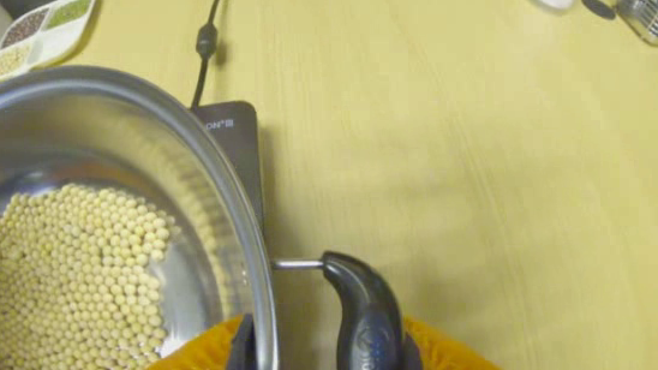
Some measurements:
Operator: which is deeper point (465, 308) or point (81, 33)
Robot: Of the two, point (465, 308) and point (81, 33), the farther is point (81, 33).
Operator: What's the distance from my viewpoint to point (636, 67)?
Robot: Point (636, 67) has a depth from the camera of 340mm.
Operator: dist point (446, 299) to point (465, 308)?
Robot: Point (446, 299) and point (465, 308) are 15mm apart.
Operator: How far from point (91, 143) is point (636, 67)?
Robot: The Euclidean distance from point (636, 67) to point (91, 143) measures 551mm.
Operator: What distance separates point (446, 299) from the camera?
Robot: The estimated depth of point (446, 299) from the camera is 236mm.
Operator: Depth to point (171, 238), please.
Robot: The camera is separated from point (171, 238) by 191mm.
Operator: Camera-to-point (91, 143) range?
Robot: Point (91, 143) sits 181mm from the camera.
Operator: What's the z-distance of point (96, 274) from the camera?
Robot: Measured from the camera, point (96, 274) is 182mm away.
